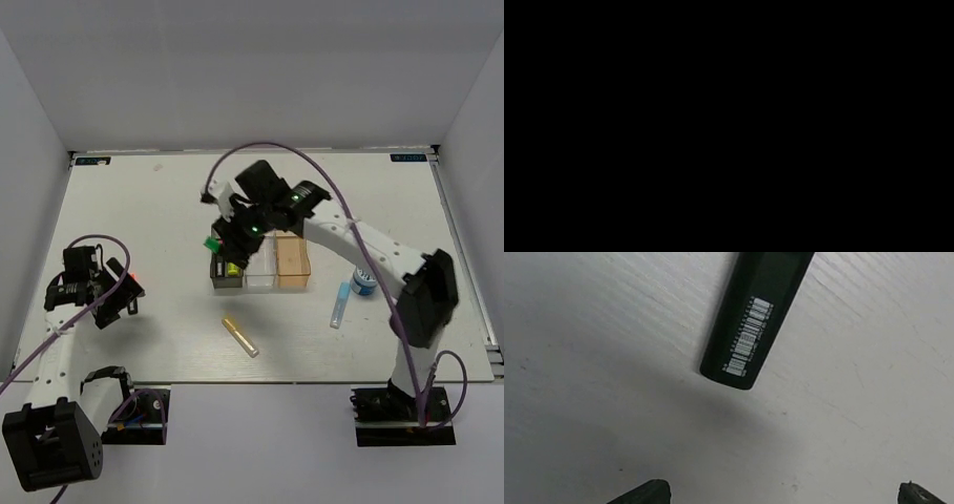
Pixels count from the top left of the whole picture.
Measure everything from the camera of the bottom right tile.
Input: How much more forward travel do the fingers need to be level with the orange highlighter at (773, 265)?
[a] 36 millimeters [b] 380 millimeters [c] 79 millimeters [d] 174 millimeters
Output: [c] 79 millimeters
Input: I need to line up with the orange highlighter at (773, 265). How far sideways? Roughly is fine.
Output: Left 5 millimeters
